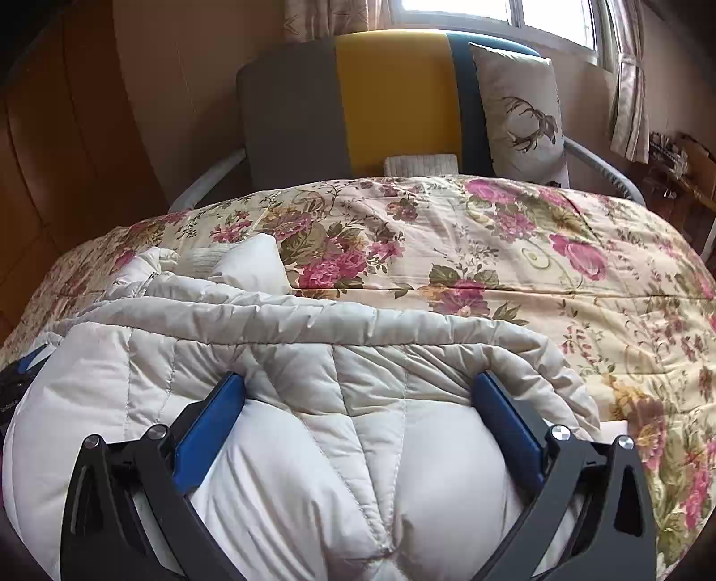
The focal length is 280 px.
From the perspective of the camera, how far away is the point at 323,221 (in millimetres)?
288

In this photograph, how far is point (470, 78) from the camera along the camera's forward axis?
622mm

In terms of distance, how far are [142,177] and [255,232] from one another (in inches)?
59.25

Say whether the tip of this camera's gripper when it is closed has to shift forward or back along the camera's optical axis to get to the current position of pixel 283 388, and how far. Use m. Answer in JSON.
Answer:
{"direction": "back", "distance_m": 0.023}

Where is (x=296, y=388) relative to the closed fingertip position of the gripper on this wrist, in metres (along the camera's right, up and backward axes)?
(-0.026, 0.001, 0.025)

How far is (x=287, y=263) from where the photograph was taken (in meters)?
0.24

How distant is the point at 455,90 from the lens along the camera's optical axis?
26.43 inches

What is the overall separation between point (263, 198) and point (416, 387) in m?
0.35

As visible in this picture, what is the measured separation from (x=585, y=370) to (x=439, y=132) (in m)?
0.88

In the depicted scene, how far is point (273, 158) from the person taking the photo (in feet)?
2.86

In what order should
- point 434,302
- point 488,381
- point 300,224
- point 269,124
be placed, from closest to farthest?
point 488,381 → point 434,302 → point 300,224 → point 269,124

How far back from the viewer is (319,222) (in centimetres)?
28.6

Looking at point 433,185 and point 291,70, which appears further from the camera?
point 291,70

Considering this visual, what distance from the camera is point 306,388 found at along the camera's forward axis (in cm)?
10.4

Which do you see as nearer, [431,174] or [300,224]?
[300,224]

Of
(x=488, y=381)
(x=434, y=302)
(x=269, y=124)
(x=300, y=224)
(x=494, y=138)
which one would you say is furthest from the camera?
(x=269, y=124)

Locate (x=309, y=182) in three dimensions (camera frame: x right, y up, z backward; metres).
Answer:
(-0.177, 0.418, -0.909)

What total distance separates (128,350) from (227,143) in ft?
4.42

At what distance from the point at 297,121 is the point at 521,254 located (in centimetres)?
88.2

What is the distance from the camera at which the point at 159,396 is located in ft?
0.33

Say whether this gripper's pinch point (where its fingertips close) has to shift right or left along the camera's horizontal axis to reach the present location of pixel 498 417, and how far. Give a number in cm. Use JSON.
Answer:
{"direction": "right", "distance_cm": 4.9}

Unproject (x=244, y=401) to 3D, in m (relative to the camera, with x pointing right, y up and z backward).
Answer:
(-0.049, -0.044, -0.105)

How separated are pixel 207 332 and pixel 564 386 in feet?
0.56

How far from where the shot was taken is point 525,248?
0.22m

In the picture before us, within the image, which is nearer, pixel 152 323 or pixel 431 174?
pixel 152 323

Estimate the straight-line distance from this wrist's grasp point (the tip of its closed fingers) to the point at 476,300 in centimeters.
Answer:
10.8

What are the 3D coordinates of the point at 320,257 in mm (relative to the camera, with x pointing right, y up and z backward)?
(-35, 37, -244)
